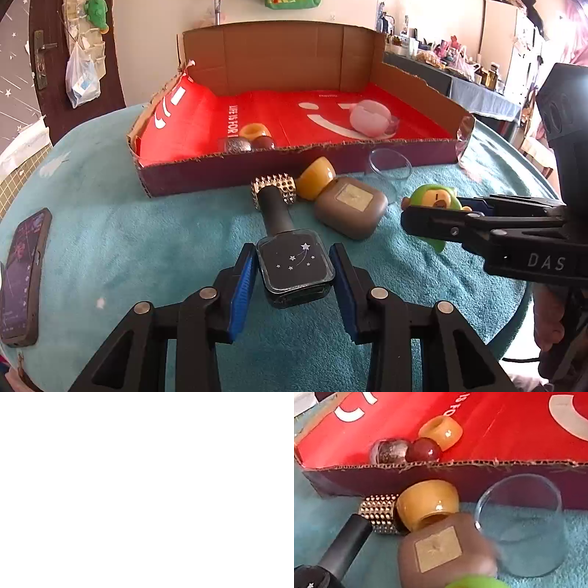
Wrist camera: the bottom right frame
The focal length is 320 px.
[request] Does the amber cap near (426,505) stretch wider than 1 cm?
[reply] Yes.
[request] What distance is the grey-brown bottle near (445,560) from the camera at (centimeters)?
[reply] 15.2 cm.
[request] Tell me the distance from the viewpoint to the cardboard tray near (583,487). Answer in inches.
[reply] 5.7 in.
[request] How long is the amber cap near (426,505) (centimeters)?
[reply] 3.6 cm.
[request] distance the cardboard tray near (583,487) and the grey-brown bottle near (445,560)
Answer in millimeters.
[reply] 74 mm.
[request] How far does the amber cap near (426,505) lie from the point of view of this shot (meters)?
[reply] 0.172 m.
